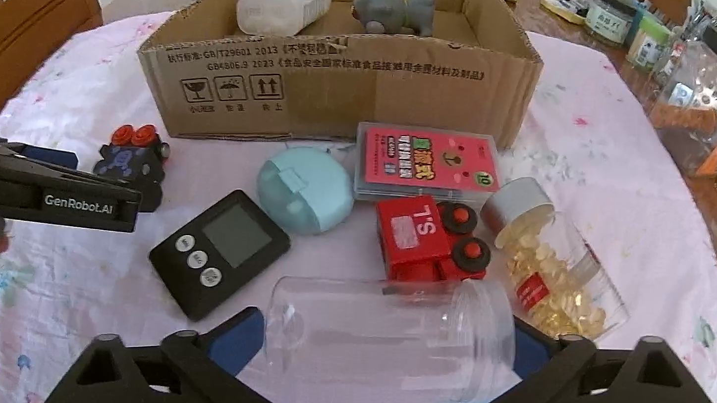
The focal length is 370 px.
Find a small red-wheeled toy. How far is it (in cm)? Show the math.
Location: (426, 238)
Edge pixels: (380, 241), (473, 236)
Apparent size = sqrt((473 - 380)**2 + (241 - 236)**2) = 93 px
True size ~ 4.6 cm
Distance = focal length * true size / apparent size = 370 * 4.6 / 93 = 18.3 cm
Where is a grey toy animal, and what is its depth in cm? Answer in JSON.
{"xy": [382, 12], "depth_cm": 27.6}
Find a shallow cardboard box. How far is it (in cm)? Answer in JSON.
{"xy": [214, 79], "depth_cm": 19.6}
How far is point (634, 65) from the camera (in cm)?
40.8
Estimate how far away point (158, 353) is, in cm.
7.8
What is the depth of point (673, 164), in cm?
27.6
